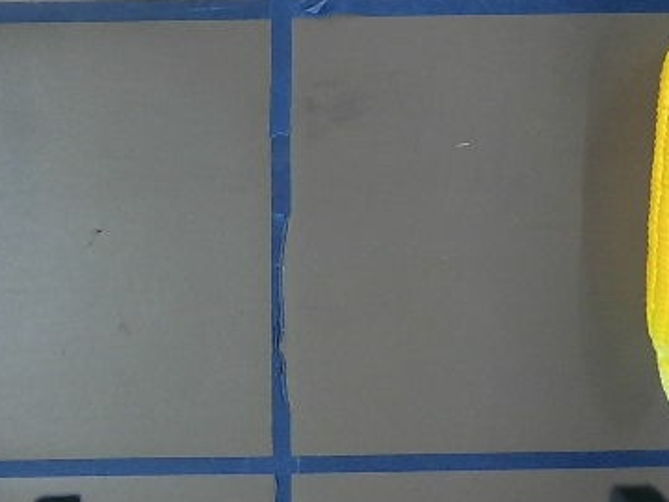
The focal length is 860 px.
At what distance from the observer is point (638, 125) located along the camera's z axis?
437 mm

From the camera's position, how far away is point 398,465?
472mm

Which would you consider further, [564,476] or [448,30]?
[564,476]

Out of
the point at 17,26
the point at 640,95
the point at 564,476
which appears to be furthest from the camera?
the point at 564,476

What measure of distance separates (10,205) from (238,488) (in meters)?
0.192

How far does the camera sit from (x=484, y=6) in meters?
0.418

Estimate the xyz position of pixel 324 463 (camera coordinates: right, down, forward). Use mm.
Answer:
(-6, 113, 468)

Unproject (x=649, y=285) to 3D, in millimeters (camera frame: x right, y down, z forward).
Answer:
(154, 16, 437)

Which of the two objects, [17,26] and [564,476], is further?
[564,476]

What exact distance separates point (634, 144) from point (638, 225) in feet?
0.138

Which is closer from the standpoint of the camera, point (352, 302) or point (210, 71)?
point (210, 71)

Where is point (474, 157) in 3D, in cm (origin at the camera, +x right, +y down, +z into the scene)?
(7.0, -4.7, 43.5)

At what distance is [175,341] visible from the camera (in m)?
0.447

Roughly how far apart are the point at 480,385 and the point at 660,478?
11.3 centimetres

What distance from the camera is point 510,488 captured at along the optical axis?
0.480m

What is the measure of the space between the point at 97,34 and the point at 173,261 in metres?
0.119

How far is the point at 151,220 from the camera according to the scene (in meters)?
0.431

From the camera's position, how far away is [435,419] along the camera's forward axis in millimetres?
467

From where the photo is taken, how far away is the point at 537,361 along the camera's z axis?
0.463 m

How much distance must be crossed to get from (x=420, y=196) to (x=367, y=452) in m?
0.141

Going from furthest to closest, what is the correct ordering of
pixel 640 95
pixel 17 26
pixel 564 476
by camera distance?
1. pixel 564 476
2. pixel 640 95
3. pixel 17 26

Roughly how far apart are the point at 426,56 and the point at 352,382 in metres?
0.172

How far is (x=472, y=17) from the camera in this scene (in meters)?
0.419
